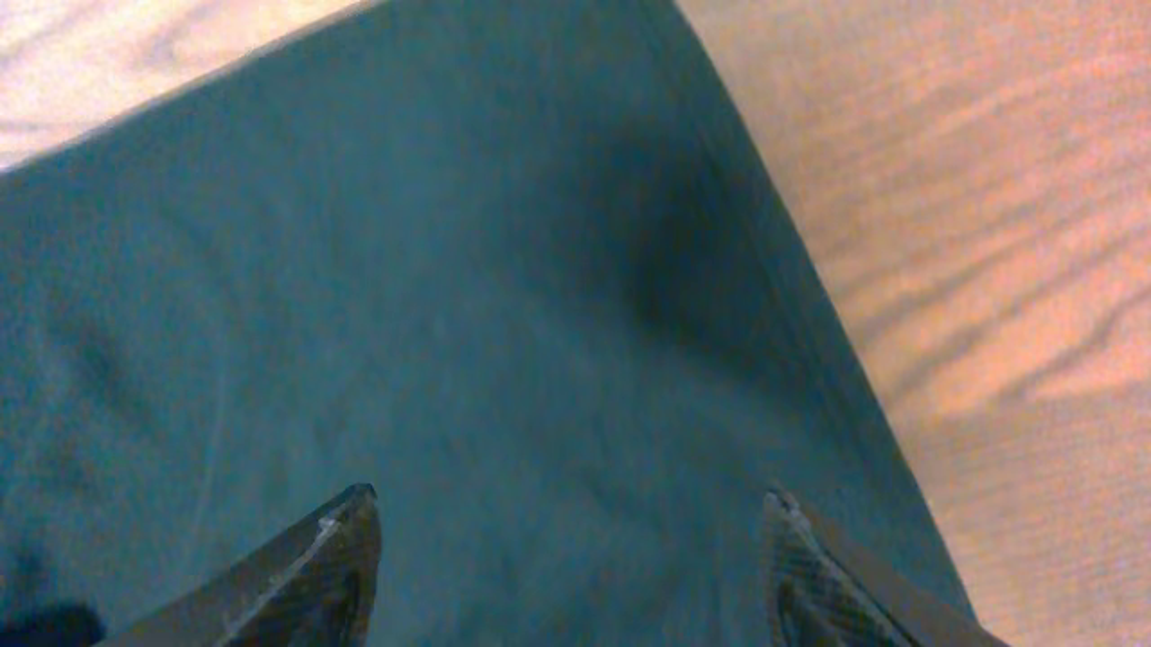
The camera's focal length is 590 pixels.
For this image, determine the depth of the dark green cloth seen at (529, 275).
0.244 m
